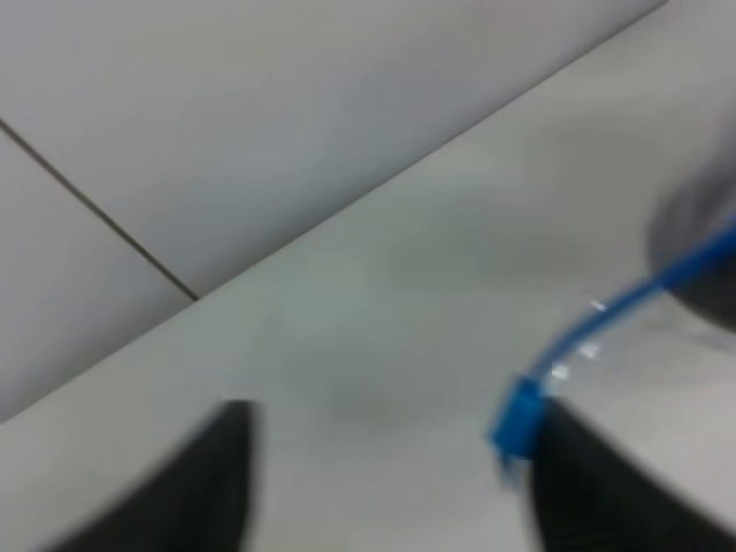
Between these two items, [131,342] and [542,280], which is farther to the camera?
[131,342]

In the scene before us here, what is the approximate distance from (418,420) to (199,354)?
12.3 cm

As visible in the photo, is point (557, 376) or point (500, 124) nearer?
point (557, 376)

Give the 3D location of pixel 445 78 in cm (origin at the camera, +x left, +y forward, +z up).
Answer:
(-4.1, 36.4, 10.0)

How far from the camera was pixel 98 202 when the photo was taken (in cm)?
31.5

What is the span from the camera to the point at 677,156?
11.50 inches

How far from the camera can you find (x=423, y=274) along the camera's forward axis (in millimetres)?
303

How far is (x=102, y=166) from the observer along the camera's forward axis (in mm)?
304

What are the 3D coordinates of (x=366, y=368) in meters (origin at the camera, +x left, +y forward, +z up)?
(0.000, 0.290, -0.040)

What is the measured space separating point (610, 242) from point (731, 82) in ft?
0.31

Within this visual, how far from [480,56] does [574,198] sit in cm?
10.7

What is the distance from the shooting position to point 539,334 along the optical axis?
10.64 inches

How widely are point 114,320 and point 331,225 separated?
5.01 inches

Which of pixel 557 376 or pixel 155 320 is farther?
pixel 155 320

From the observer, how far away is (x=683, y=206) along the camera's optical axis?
0.28 m

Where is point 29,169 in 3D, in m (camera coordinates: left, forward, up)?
(0.139, 0.291, 0.042)

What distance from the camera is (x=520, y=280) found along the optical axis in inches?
11.19

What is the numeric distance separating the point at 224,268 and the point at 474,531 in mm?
200

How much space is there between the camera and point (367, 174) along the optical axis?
0.38 metres

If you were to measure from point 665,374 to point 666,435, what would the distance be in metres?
0.02

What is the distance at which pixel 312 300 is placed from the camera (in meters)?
0.33
